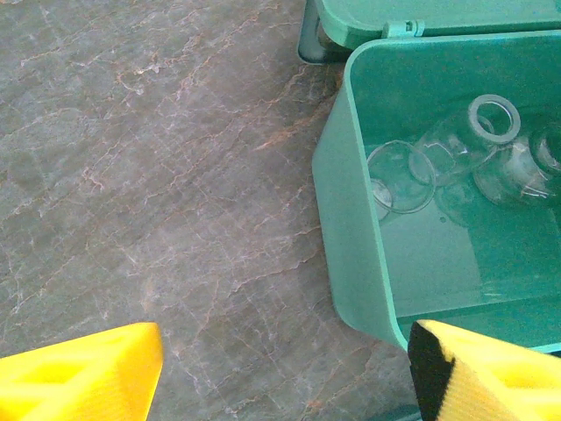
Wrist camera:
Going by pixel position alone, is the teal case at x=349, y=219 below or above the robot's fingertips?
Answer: above
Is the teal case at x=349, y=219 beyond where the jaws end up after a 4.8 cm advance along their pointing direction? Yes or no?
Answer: yes
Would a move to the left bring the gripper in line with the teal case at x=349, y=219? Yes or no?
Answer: no
